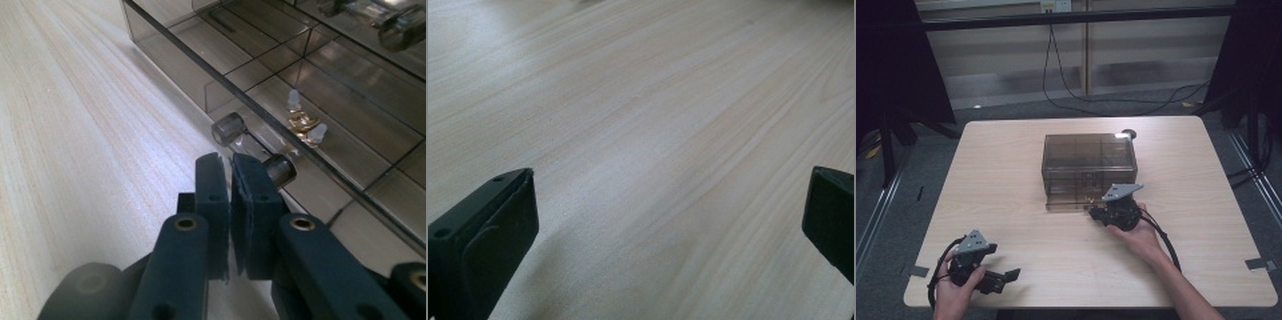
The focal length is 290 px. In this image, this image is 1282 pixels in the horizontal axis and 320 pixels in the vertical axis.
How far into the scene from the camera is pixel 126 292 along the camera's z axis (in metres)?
0.055

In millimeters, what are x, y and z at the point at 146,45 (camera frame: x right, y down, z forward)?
(-38, -65, 164)

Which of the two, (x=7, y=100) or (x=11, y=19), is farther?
(x=11, y=19)

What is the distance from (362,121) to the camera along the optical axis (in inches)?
5.07

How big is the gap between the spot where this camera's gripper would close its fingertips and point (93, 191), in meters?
0.053

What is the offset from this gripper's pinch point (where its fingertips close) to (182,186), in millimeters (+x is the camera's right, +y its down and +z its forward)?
(-16, 2, 5)

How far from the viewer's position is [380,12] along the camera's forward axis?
96 millimetres

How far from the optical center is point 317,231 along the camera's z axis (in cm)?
6.7

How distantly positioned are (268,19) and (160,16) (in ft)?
0.228

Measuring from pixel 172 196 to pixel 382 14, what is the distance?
0.096 meters

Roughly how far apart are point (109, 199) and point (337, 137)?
0.325 ft

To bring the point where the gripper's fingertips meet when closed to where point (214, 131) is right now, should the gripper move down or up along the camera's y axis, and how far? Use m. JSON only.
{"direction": "up", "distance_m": 0.020}

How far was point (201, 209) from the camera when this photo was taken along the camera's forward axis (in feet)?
0.241

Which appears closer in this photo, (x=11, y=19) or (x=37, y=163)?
(x=37, y=163)

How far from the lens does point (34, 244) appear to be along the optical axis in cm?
10.5

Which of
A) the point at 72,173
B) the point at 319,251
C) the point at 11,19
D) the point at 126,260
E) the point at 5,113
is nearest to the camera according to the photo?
the point at 319,251

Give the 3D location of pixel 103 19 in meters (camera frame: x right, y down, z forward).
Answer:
(-0.074, -0.094, 0.189)

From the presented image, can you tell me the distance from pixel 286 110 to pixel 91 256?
105 millimetres

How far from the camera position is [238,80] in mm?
154

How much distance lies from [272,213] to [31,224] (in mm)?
94

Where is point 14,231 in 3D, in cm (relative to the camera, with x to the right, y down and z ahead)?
(-7.8, 2.8, 10.8)

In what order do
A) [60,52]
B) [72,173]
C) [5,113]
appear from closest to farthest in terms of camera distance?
1. [72,173]
2. [5,113]
3. [60,52]

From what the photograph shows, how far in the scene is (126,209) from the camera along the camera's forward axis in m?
0.112

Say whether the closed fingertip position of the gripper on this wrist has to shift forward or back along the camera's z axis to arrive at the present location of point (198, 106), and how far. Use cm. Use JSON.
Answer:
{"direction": "forward", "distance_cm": 2.5}

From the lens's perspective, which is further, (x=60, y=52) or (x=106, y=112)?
(x=60, y=52)

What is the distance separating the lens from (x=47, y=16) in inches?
7.69
